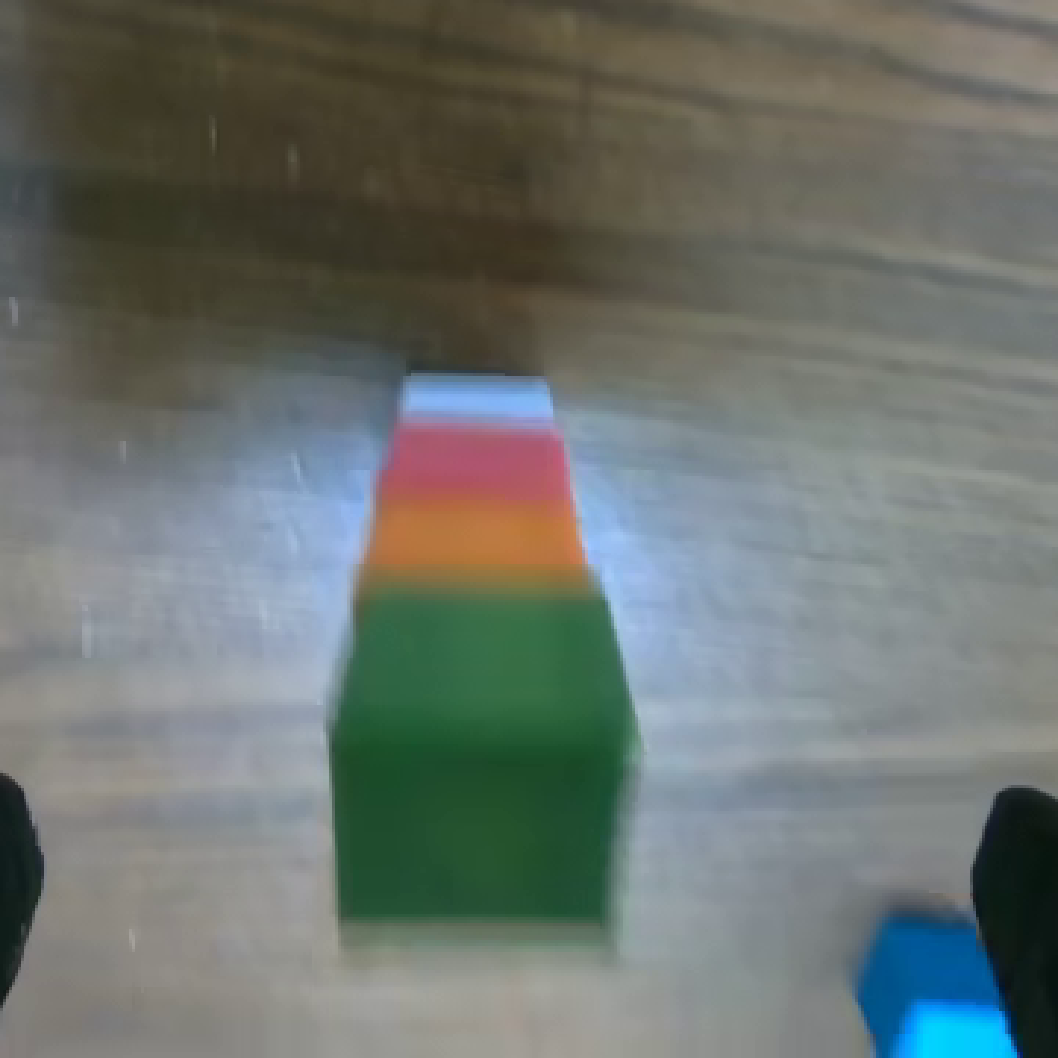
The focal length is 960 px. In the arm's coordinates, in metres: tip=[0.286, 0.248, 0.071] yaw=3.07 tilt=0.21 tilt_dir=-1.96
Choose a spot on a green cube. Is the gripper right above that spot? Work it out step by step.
Green cube: at (480, 750)
Where the gripper would land: (510, 824)
Error right in the image ≈ -0.002 m
Error up in the image ≈ 0.017 m
Image right, in the arm's axes = (cos(yaw), sin(yaw)) = (cos(3.07), sin(3.07)) = (-0.997, 0.072)
Image up, in the arm's axes = (-sin(yaw), cos(yaw)) = (-0.072, -0.997)
Move = error right × image right + error up × image up = -0.002 × (-0.997, 0.072) + 0.017 × (-0.072, -0.997) = (0.001, -0.017) m
New position = tip + move = (0.286, 0.248) + (0.001, -0.017) = (0.287, 0.231) m
Length of the move = √(0.001² + (-0.017)²) = 0.017 m
Lined up (within 0.02 m)? 0.017 < 0.02, so yes
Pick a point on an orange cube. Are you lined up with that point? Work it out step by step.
Orange cube: at (474, 539)
Where the gripper would land: (510, 824)
Error right in the image ≈ -0.004 m
Error up in the image ≈ 0.023 m
Image right, in the arm's axes = (cos(yaw), sin(yaw)) = (cos(3.07), sin(3.07)) = (-0.997, 0.072)
Image up, in the arm's axes = (-sin(yaw), cos(yaw)) = (-0.072, -0.997)
Move = error right × image right + error up × image up = -0.004 × (-0.997, 0.072) + 0.023 × (-0.072, -0.997) = (0.002, -0.023) m
New position = tip + move = (0.286, 0.248) + (0.002, -0.023) = (0.288, 0.225) m
Length of the move = √(0.002² + (-0.023)²) = 0.023 m
Lined up (within 0.02 m)? 0.023 ≥ 0.02, so no
